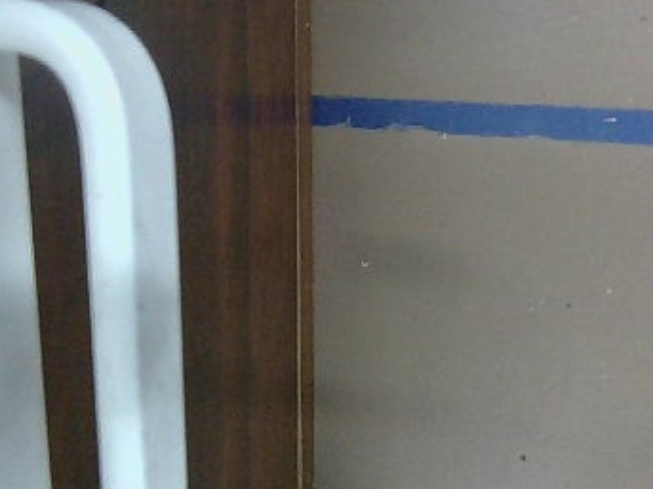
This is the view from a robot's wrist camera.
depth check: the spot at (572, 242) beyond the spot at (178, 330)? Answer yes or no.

yes

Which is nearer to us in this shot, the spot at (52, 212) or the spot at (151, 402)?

spot at (151, 402)

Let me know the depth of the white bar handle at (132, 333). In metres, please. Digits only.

0.12

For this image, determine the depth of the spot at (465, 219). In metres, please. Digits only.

0.27

